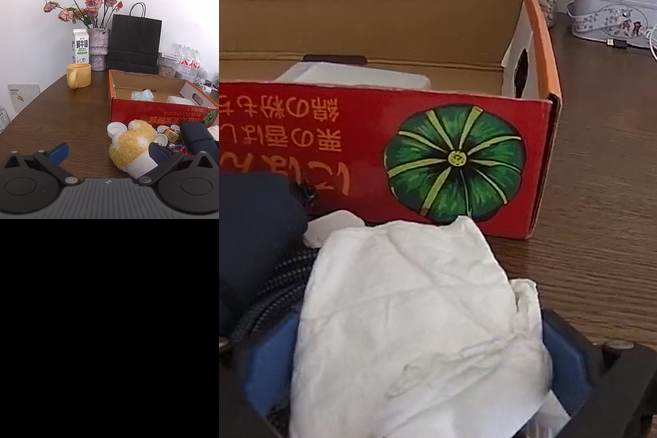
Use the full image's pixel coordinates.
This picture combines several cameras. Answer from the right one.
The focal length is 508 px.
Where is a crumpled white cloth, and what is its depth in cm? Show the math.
Pixel: (412, 321)
Edges: (294, 354), (542, 327)
Size in pixels = sqrt((542 - 294)**2 + (354 - 327)**2) = 249 px
Physical size ~ 6.4 cm
Depth = focal length * physical size / size in pixels = 508 * 6.4 / 249 = 13.1 cm
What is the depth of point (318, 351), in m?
0.121
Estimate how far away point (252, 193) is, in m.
0.189
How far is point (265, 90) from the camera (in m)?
0.204
